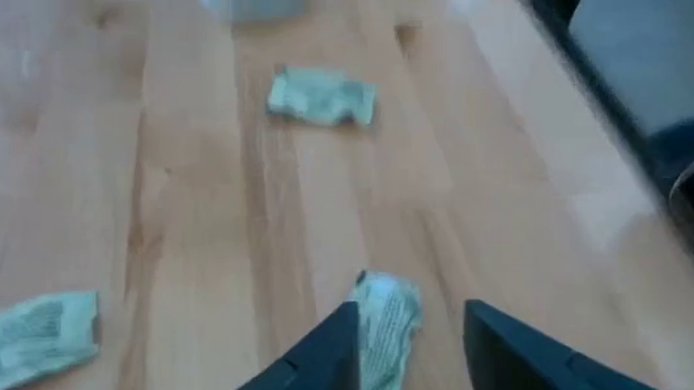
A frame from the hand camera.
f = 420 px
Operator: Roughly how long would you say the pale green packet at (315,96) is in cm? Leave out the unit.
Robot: 5.2
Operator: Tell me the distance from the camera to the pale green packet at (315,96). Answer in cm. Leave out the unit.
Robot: 21.2
